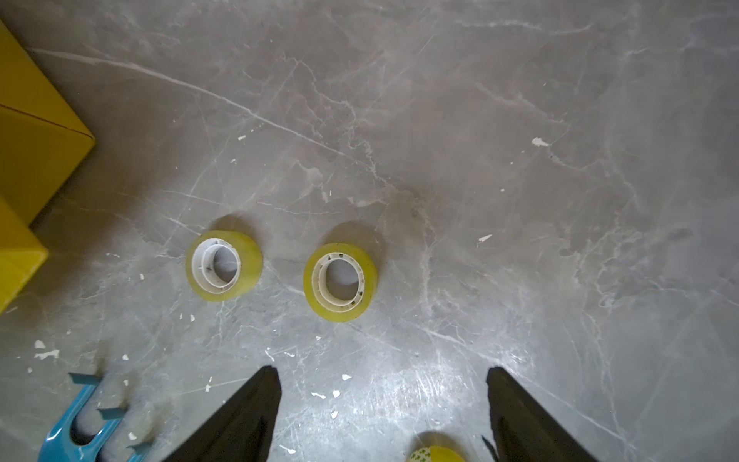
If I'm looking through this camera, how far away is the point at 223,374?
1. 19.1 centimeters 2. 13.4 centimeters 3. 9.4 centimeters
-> 1
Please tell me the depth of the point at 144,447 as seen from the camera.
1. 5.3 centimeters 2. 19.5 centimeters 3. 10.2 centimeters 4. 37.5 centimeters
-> 2
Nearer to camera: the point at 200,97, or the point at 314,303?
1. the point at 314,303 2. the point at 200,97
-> 1
